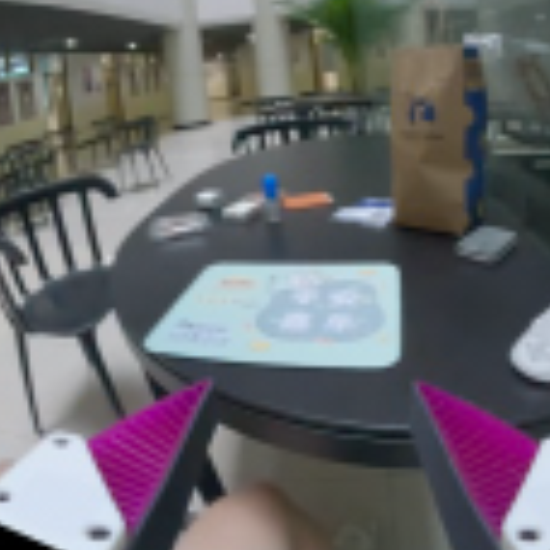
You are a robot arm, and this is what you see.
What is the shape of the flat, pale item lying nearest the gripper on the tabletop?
A rectangle with rounded corners.
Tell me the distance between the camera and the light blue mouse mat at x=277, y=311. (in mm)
472
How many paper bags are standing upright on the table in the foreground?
There is one paper bag standing on the table.
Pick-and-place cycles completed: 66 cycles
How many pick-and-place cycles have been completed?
66 cycles
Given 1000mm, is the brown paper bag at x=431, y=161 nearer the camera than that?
yes
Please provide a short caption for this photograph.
A gripper with magenta ridged fingers faces a dark table holding various items in a spacious indoor seating area.
